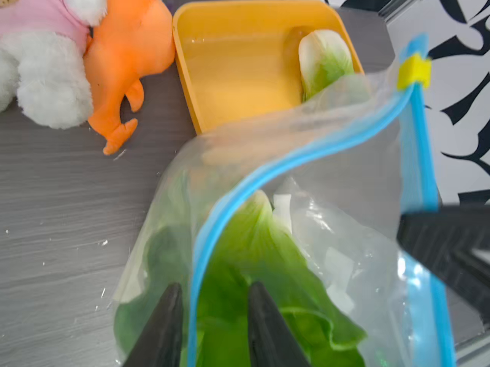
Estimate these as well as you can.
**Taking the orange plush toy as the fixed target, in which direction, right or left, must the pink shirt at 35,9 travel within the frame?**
right

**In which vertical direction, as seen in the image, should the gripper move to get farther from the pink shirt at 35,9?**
down

